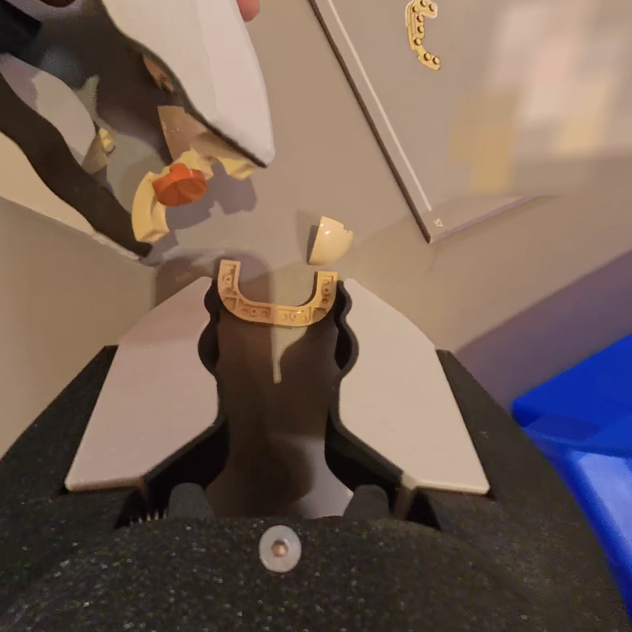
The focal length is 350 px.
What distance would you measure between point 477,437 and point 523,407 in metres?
0.08

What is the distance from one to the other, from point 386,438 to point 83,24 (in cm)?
20.5

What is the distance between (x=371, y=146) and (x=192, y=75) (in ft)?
0.32

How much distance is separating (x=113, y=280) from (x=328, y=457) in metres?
0.11

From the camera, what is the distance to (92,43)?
0.463 ft

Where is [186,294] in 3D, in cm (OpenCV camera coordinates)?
(-4.3, -0.7, 10.9)

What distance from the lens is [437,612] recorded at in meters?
0.05

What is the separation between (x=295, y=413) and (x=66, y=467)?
92 mm

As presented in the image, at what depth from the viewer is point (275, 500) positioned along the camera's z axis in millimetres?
140

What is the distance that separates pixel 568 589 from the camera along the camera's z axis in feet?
0.18

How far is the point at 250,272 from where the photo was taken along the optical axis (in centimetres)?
14.4

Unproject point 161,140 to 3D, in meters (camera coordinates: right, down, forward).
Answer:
(-0.067, -0.076, 0.143)

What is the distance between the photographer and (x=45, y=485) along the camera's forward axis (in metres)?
0.06

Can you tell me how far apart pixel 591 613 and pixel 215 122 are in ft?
0.35

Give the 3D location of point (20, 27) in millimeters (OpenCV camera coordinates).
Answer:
(-95, -93, 101)

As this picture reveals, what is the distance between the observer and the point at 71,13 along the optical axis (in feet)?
0.46

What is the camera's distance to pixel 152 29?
0.07m

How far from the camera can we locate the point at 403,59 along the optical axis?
156 mm
